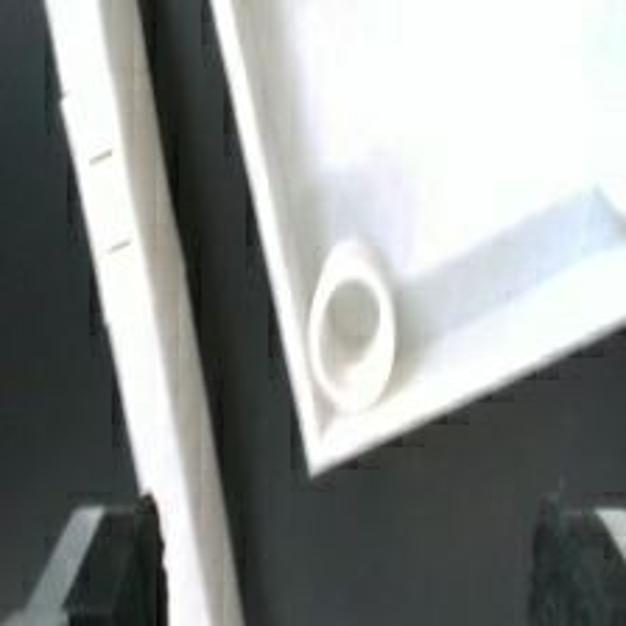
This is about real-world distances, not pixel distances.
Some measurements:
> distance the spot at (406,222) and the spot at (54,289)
I'd say 16.0 cm.
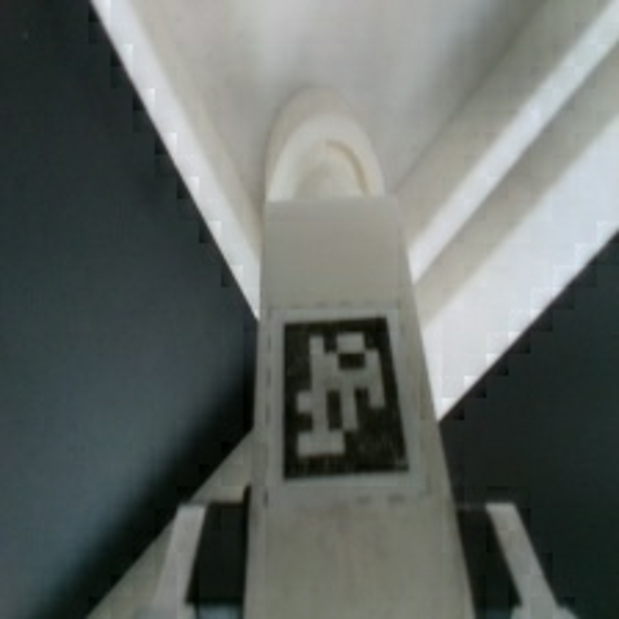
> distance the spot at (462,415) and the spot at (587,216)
I'd say 6.7 cm.
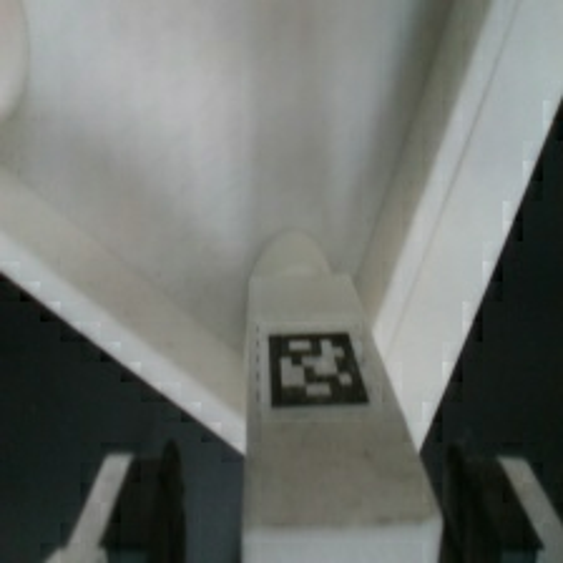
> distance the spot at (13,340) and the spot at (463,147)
I'd say 16.0 cm.
